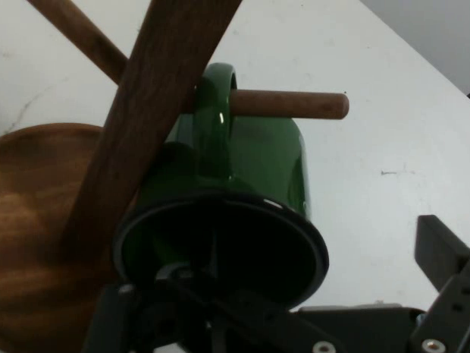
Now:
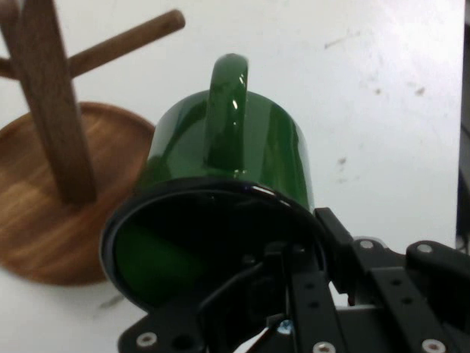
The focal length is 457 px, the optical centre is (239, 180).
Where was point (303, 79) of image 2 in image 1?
[354, 198]
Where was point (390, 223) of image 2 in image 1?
out of view
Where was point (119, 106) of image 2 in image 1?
hidden
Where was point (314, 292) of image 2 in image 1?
on the gripper
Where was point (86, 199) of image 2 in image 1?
[94, 246]
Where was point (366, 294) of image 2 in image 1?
on the gripper
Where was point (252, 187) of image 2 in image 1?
moved
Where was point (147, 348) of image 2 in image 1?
on the gripper
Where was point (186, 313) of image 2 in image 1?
on the gripper
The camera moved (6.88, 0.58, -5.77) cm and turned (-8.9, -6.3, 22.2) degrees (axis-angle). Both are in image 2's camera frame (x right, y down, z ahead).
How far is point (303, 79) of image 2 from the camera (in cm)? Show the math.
Same point in image 1: (354, 198)
Lens distortion: small
Corrected for the turn = (354, 198) rotated by (8.9, 6.3, -22.2) degrees = (394, 71)
Shift in x = 394 - 303 = 91 px
Pixels from centre = 394 - 239 = 155 px
Depth = (focal length * move right - pixels from centre * move ahead) / shift = (457 * 6.88 - 155 * (-5.77)) / 91 = (3144.16 - (-894.35)) / 91 = 4038.51 / 91 = 44.4 cm
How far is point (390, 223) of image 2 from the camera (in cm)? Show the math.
Same point in image 1: out of view, so can't triangulate
Depth ≈ 38.2 cm
